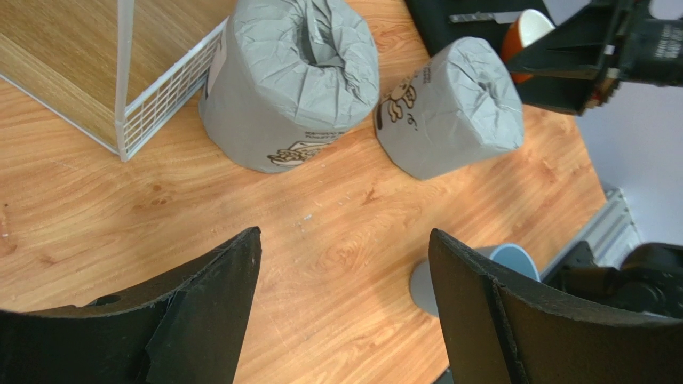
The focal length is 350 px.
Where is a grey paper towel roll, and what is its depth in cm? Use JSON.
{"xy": [449, 123], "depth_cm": 29.8}
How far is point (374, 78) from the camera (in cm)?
23.4
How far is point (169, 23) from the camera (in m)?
0.27
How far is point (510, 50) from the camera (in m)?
0.48
